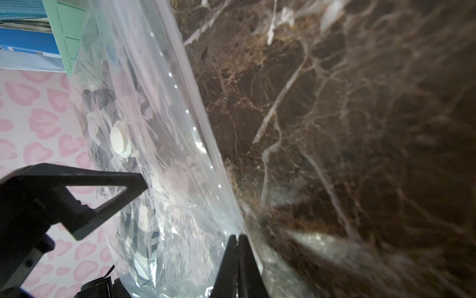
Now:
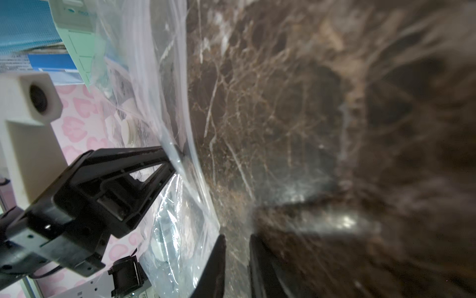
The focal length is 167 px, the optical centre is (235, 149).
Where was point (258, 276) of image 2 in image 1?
on the gripper
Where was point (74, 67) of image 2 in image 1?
[56, 50]
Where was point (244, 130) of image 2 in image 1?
[354, 137]
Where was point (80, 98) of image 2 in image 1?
[55, 89]
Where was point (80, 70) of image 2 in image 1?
[63, 55]
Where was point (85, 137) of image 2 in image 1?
[58, 134]
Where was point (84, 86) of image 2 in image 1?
[64, 75]
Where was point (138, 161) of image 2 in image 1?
moved
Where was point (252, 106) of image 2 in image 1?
[388, 102]
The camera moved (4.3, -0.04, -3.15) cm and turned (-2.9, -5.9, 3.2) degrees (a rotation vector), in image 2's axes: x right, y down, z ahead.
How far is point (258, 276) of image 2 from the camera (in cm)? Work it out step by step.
Same point in image 1: it moves with the camera, so can't triangulate
Estimated depth: about 6.6 cm
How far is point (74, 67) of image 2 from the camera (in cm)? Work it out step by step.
Same point in image 1: (56, 50)
Lens distortion: small, but non-square pixels can throw off triangulation
Estimated depth: about 38.0 cm
